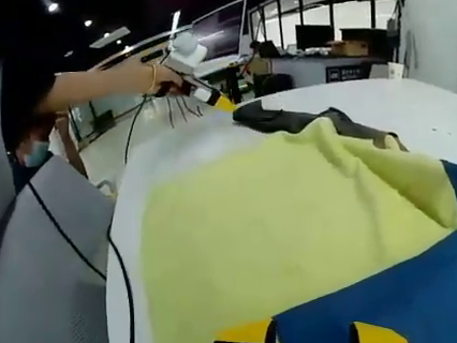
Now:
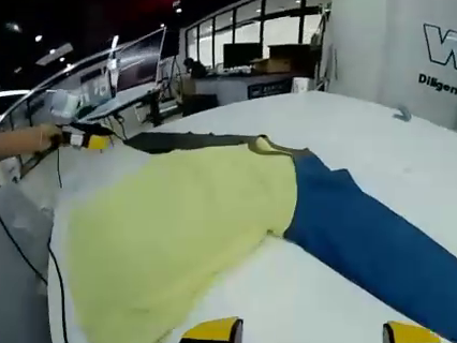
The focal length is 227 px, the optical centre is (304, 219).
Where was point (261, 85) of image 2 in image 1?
[338, 68]
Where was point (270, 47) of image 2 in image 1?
[342, 31]
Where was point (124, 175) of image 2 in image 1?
[215, 154]
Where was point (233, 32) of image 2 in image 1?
[300, 15]
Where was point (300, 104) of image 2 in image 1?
[397, 91]
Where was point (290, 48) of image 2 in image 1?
[364, 32]
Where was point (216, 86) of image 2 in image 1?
[290, 66]
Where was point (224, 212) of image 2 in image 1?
[382, 224]
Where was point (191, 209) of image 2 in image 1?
[332, 213]
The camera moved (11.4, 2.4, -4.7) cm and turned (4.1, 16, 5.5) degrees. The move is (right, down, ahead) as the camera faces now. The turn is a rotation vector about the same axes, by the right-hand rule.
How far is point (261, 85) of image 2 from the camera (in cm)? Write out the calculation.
Match in image 1: (338, 68)
Lens distortion: too large to triangulate
Depth by eye ≈ 203.0 cm
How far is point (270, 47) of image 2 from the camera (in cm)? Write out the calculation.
Match in image 1: (342, 31)
Lens distortion: too large to triangulate
Depth by eye ≈ 313.2 cm
